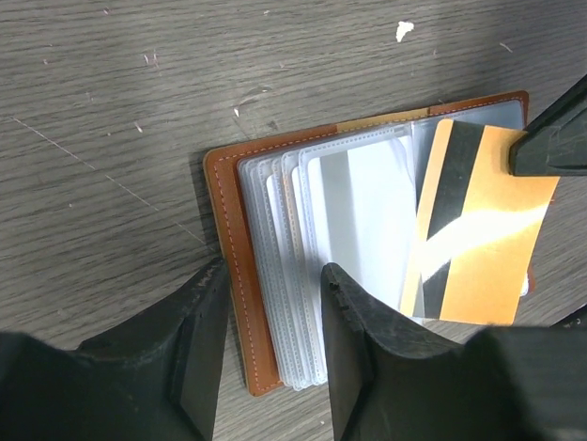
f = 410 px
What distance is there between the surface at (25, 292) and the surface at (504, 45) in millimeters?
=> 230
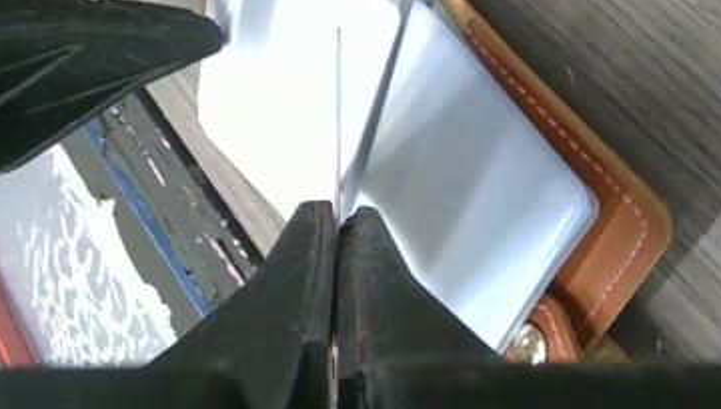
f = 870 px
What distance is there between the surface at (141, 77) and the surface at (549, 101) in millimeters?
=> 118
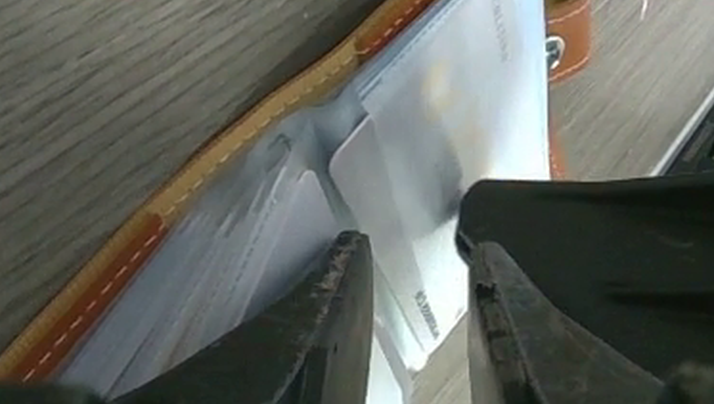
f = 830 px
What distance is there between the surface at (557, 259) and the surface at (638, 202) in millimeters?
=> 20
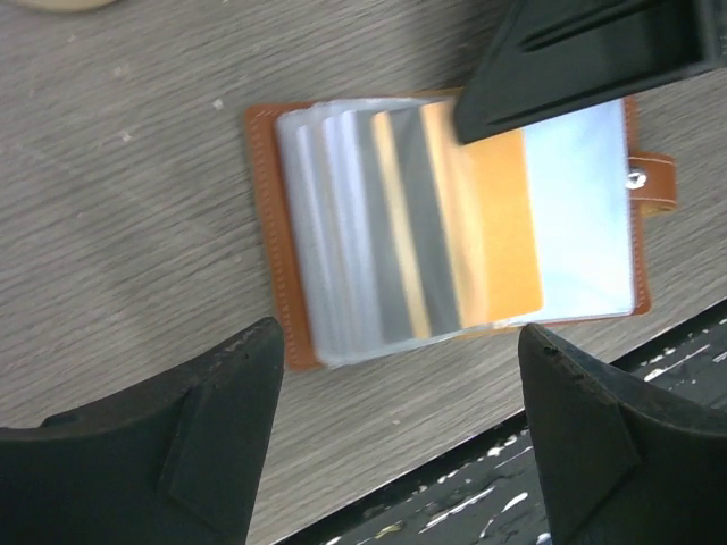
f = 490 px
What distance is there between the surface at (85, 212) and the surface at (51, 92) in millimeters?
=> 42
